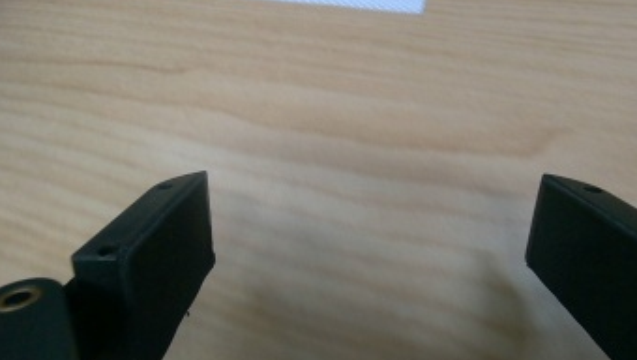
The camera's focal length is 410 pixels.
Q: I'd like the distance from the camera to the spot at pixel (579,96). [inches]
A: 5.4 inches.
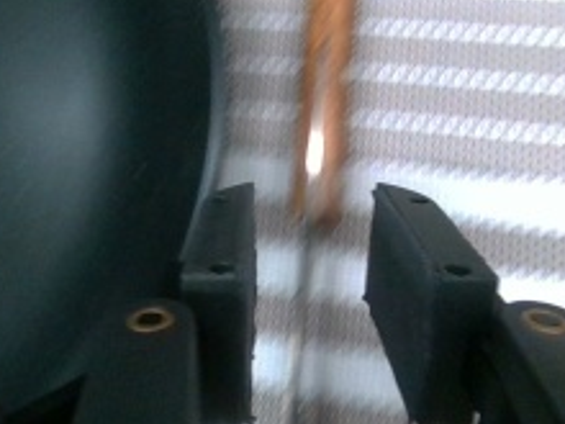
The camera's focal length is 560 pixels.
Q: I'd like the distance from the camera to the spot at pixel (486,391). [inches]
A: 2.9 inches.
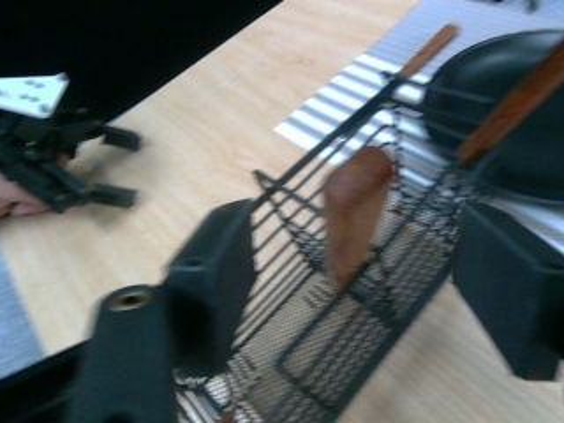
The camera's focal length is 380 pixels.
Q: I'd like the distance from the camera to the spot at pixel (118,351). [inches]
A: 2.3 inches.
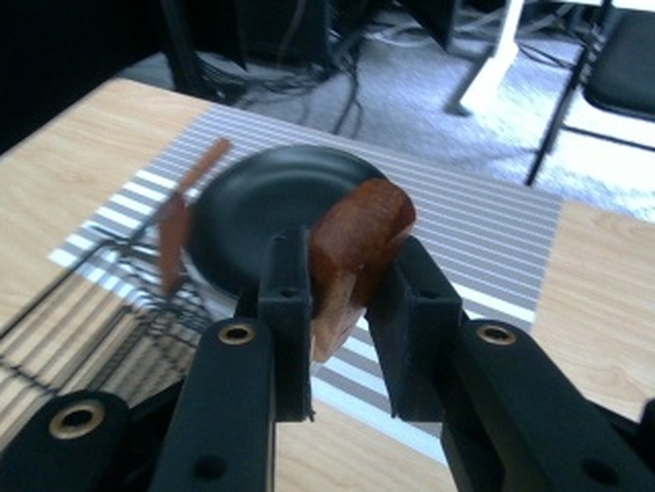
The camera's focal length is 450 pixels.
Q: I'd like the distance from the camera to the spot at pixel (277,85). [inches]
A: 67.7 inches.
